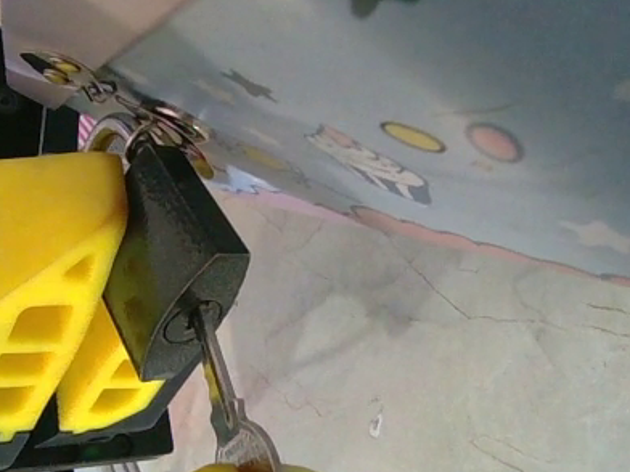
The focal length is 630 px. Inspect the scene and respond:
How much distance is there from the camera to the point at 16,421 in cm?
12.3

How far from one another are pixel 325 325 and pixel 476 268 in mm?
83

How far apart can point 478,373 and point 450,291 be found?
0.077ft

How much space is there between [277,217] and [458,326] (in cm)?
13.0

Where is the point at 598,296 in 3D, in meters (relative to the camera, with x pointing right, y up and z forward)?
(0.057, -0.012, 0.133)

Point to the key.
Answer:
[222,382]

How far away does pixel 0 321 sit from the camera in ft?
0.316

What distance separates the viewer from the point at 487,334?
16.0 cm

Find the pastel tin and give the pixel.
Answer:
(505, 53)

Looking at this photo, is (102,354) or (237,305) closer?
(102,354)

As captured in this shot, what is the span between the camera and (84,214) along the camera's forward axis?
9.9cm

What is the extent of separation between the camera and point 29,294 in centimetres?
9.5

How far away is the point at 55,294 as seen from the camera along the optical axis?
9.9 centimetres

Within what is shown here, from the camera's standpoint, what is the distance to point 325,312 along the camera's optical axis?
0.236 meters

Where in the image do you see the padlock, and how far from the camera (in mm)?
[184,262], 96 mm

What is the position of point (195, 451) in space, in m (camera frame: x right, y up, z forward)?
(-0.073, -0.131, 0.370)

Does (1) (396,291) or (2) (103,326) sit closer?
(2) (103,326)

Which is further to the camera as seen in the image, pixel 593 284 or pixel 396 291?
pixel 396 291

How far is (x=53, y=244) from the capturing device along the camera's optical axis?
96 millimetres

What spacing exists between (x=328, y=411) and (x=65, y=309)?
143 mm
